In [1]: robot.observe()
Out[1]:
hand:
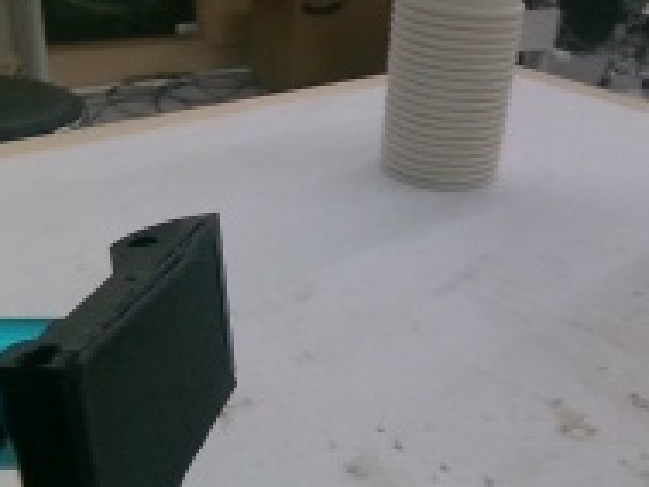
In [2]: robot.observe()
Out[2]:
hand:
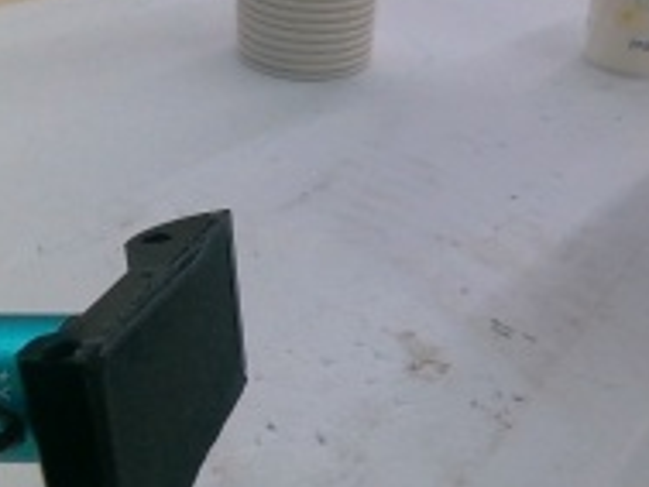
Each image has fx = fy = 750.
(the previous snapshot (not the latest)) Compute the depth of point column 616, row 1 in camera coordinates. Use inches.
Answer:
134.6 in
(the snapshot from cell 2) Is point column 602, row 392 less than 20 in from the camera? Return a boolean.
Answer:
true
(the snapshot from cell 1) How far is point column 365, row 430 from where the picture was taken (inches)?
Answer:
9.4 in
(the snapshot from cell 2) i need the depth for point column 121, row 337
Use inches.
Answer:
2.9 in
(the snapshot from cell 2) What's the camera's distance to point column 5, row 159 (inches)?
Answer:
12.3 in
